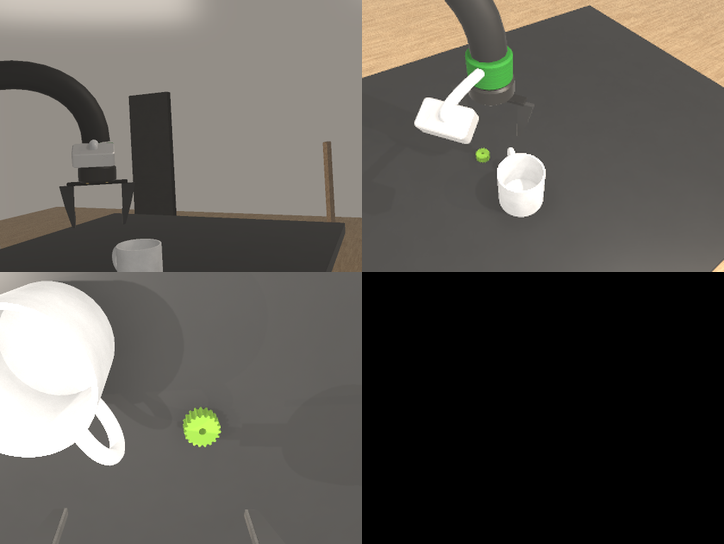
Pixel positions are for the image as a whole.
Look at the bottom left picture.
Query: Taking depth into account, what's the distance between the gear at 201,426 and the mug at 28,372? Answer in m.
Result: Approx. 0.127m.
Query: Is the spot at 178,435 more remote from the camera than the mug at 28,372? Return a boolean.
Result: True
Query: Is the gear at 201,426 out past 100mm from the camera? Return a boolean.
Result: True
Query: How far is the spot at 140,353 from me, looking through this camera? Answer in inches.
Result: Approx. 9.1in.
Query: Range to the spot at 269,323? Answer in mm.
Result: Approx. 228mm.
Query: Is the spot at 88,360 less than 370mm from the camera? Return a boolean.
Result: True
